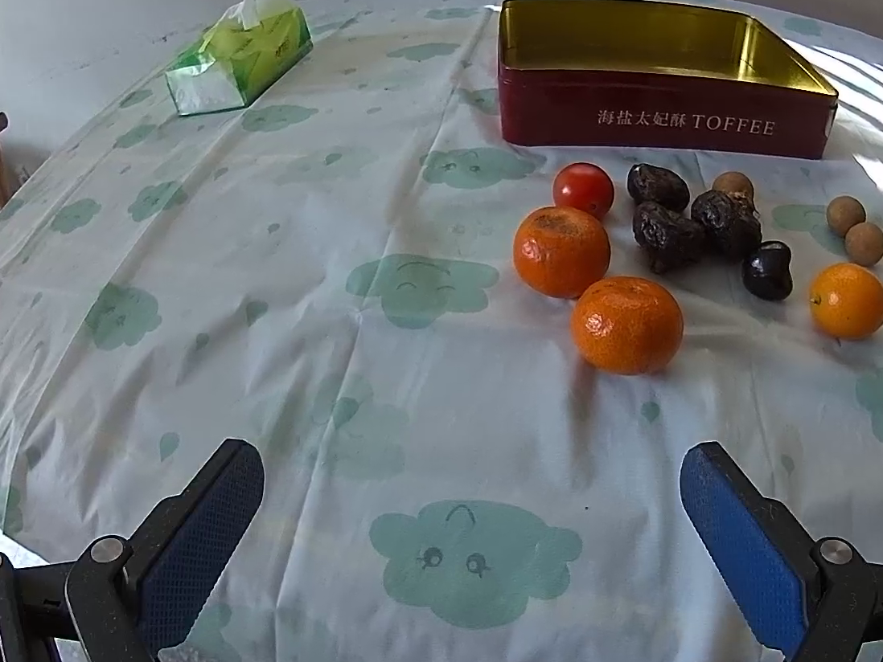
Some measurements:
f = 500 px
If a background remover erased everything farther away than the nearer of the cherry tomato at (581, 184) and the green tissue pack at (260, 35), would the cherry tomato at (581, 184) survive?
Yes

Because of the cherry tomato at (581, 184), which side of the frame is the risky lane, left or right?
Right

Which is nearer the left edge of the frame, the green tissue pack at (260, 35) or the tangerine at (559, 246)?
The green tissue pack

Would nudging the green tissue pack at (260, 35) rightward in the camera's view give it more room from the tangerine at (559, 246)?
No

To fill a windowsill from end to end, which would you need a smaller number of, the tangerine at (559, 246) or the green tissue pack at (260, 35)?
The green tissue pack

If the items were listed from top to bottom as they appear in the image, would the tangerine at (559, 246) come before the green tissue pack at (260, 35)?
No

